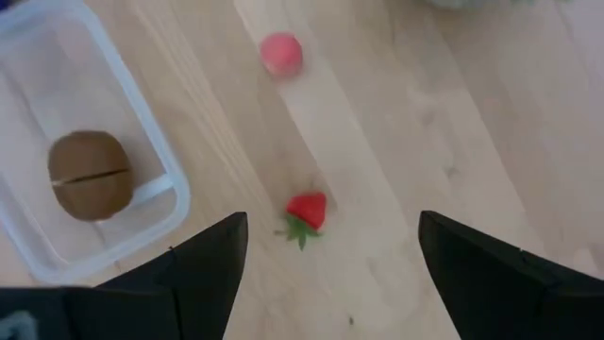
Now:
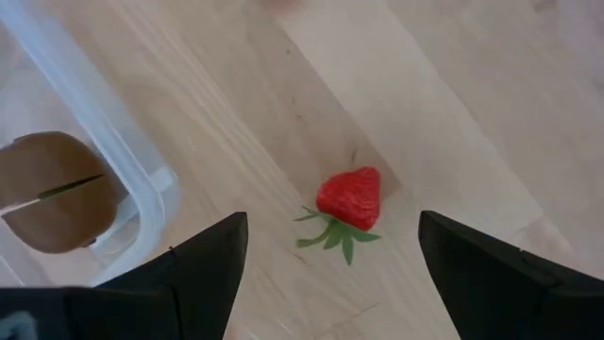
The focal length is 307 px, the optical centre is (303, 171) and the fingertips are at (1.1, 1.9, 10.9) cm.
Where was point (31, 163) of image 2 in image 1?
[85, 153]
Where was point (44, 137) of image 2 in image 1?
[94, 134]
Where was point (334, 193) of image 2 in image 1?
[299, 205]
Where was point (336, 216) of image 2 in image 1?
[300, 218]
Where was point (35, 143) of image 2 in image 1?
[87, 138]
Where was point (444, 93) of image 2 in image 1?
[369, 153]
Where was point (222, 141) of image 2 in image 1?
[225, 159]
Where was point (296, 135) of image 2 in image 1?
[277, 164]
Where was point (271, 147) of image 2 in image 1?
[258, 169]
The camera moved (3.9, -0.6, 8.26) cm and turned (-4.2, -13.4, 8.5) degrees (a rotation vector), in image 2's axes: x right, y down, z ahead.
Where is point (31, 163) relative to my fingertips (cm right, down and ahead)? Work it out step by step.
In image 1: (85, 153)
Lens distortion: small
Without the rotation = (85, 153) rotated by (4.2, 13.4, -8.5) degrees = (177, 158)
Shift in x = 177 - 31 = 146 px
Pixels from centre = 177 - 303 = -126 px
Depth = (focal length * move right - pixels from centre * move ahead) / shift = (307 * 3.9 - (-126) * 8.26) / 146 = (1197.3 - (-1040.76)) / 146 = 2238.06 / 146 = 15.3 cm
Right of the camera = (x - centre x) * depth / focal length = (31 - 303) * 15.3 / 307 = -13.6 cm
Down from the camera = (y - centre y) * depth / focal length = (163 - 171) * 15.3 / 307 = -0.4 cm
From the fingertips = (right, down, depth) - fingertips = (-13.6, -0.4, 15.3) - (1.1, 1.9, 10.9) = (-14.7, -2.3, 4.4) cm
Between the fingers? no
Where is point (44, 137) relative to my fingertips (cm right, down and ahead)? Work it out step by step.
In image 1: (94, 134)
Lens distortion: small
Without the rotation = (94, 134) rotated by (4.2, 13.4, -8.5) degrees = (181, 140)
Shift in x = 181 - 44 = 137 px
Pixels from centre = 181 - 303 = -122 px
Depth = (focal length * move right - pixels from centre * move ahead) / shift = (307 * 3.9 - (-122) * 8.26) / 137 = (1197.3 - (-1007.72)) / 137 = 2205.02 / 137 = 16.1 cm
Right of the camera ≈ -13.8 cm
Down from the camera ≈ -1.8 cm
From the fingertips = (right, down, depth) - fingertips = (-13.8, -1.8, 16.1) - (1.1, 1.9, 10.9) = (-14.9, -3.7, 5.2) cm
Between the fingers? no
